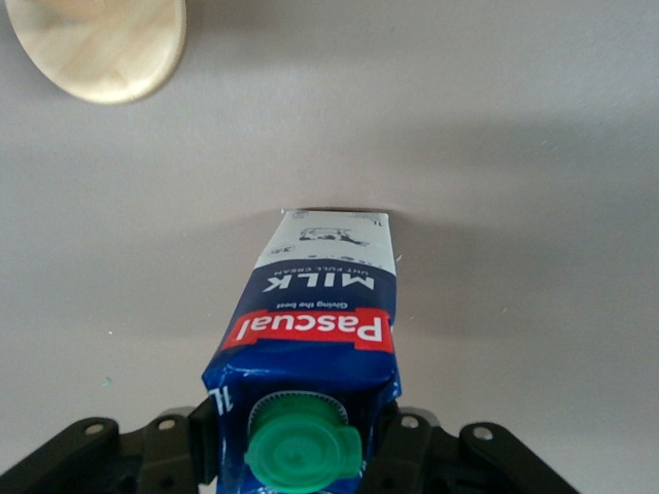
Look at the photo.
Let me know the depth of the surface at 49,364.
39.2 centimeters
I'm wondering how far the green cap located at 304,453 is from the milk located at 318,318.
4.3 centimeters
Between the milk located at 318,318 and the green cap located at 304,453, which is nearer the lens?
the green cap
If you measured straight from the surface at 280,22 to the surface at 527,81 with a ruler, what would you get?
17.7 centimeters
distance from camera to the surface at 280,22?
27.6 centimeters
What distance separates the surface at 170,37 from the camera?
27.6 centimeters
Find out if the surface at 527,81 is farther than 10 centimeters from the camera
(yes/no)
yes
